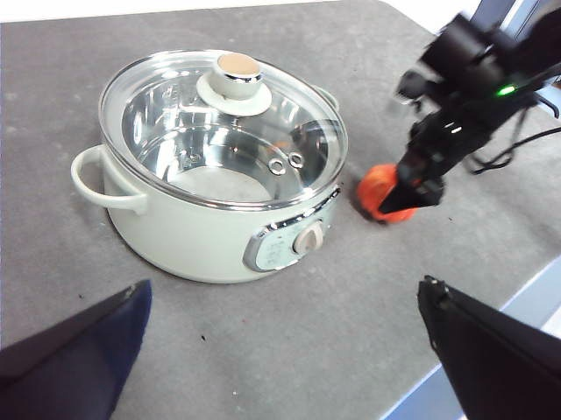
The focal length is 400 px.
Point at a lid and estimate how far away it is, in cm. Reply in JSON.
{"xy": [207, 150], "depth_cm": 50.9}
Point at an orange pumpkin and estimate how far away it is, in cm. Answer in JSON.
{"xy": [379, 181], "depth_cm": 50.5}
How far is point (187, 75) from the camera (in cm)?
44.0
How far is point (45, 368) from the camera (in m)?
0.081
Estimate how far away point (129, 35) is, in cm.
72.5
